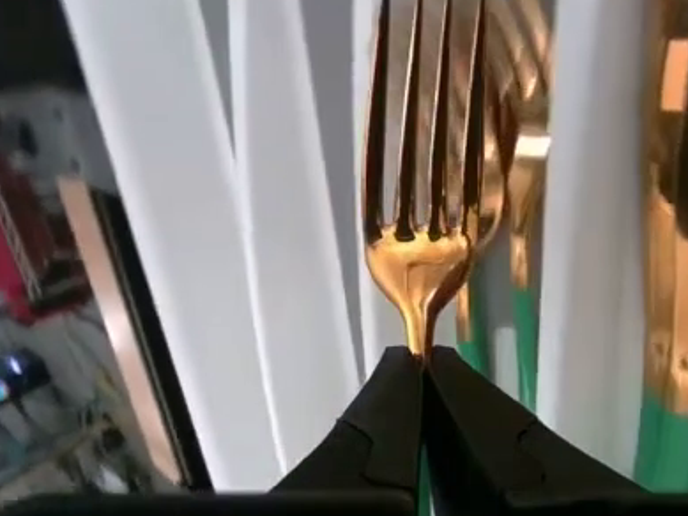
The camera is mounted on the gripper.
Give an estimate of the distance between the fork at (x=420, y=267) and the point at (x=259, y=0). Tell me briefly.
Somewhere around 12.4 cm.

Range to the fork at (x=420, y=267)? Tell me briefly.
Roughly 11.1 cm.

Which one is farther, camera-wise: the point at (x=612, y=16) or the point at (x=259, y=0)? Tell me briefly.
Farther: the point at (x=259, y=0)

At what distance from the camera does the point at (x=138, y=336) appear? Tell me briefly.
Maybe 39.3 cm.

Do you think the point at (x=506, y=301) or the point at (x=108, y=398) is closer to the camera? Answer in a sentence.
The point at (x=506, y=301) is closer.

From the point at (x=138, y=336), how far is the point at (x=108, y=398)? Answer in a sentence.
I'd say 369.2 cm.

